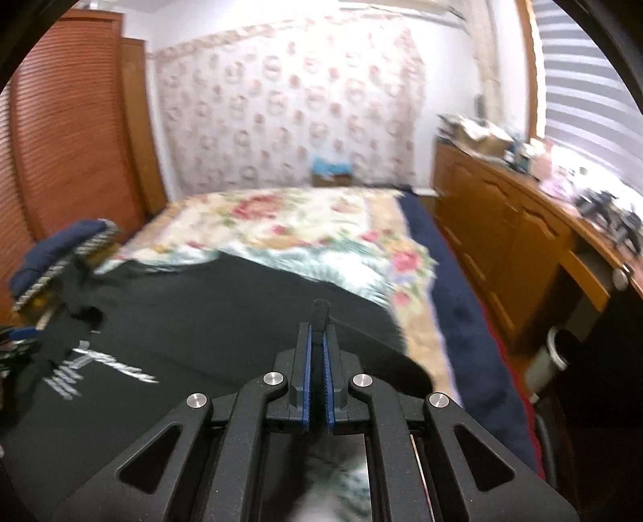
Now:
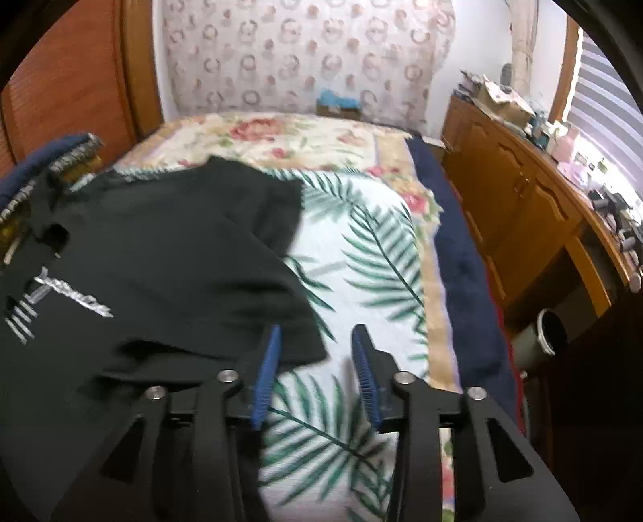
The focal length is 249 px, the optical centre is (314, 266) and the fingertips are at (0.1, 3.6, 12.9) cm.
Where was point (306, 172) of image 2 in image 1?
[305, 247]
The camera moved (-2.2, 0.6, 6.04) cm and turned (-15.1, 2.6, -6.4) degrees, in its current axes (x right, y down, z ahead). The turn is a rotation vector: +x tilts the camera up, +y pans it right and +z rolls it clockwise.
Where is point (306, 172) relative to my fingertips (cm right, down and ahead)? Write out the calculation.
Same point in image 1: (305, 247)
Lens distortion: too large to triangulate
Estimated depth ≈ 25.5 cm
Right of the camera ≈ -0.9 cm
Down from the camera ≈ -10.2 cm
Offset = (right, down, depth) − fingertips = (-0.9, -10.2, 25.5) − (0.1, 3.6, 12.9) = (-1.0, -13.8, 12.6) cm
Between the fingers? no
